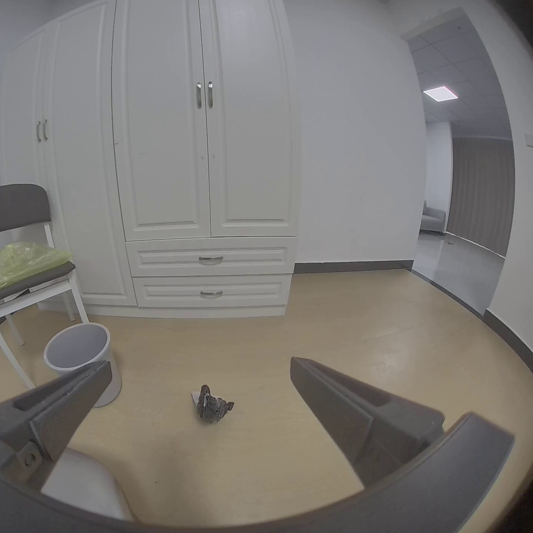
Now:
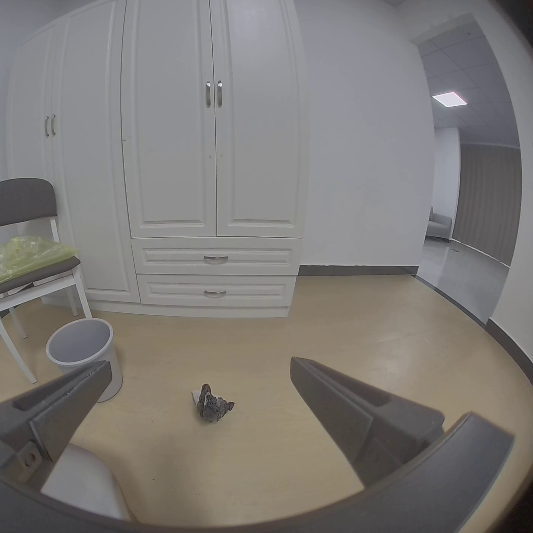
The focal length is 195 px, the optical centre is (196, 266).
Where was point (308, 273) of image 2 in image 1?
[304, 271]
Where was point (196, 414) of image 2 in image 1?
[196, 416]
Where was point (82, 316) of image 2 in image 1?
[79, 321]
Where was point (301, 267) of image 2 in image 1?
[296, 265]
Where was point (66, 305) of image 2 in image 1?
[63, 311]
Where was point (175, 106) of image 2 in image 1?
[167, 108]
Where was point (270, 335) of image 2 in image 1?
[268, 334]
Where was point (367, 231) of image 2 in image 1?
[361, 227]
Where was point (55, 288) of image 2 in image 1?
[51, 293]
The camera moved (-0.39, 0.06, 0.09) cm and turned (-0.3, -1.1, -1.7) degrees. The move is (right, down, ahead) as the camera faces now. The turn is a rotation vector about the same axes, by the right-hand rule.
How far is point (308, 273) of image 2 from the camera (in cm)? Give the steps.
Match in image 1: (304, 271)
Lens distortion: too large to triangulate
Depth by eye ≈ 146.8 cm
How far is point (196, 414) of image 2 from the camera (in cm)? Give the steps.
Match in image 1: (196, 416)
Lens distortion: too large to triangulate
Depth by eye ≈ 54.0 cm
